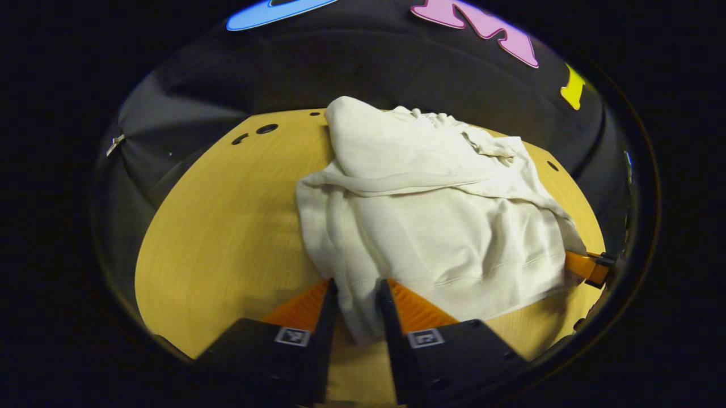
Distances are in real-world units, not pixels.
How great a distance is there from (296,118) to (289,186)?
0.911 feet

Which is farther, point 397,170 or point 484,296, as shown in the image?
point 397,170

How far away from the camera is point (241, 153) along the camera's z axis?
0.28m

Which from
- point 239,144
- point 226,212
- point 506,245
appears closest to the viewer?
point 506,245

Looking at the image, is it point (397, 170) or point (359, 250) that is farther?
point (397, 170)

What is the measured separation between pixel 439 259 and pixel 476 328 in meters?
0.10

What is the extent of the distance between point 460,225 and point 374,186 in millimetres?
107

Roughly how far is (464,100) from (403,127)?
24.2cm

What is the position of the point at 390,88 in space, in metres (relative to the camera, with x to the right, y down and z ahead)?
(0.067, -0.319, 0.329)

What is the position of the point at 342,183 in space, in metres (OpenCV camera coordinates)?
(-0.019, -0.030, 0.185)

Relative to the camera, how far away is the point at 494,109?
313mm

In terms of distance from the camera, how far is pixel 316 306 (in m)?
0.09

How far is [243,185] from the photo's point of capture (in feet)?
0.74

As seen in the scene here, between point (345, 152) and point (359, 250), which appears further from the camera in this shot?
point (345, 152)

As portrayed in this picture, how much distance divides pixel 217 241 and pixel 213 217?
0.159ft

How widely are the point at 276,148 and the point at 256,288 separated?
0.876 feet

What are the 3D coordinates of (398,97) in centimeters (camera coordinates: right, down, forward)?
(8.8, -30.6, 35.3)

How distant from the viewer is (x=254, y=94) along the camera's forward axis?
1.055 ft

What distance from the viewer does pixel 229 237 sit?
0.17 metres

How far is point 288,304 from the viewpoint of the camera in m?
0.09

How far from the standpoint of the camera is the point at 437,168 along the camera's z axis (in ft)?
0.75

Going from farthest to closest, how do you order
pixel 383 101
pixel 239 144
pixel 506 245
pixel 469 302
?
pixel 383 101 > pixel 239 144 > pixel 506 245 > pixel 469 302

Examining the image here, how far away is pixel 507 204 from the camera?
19.3 cm
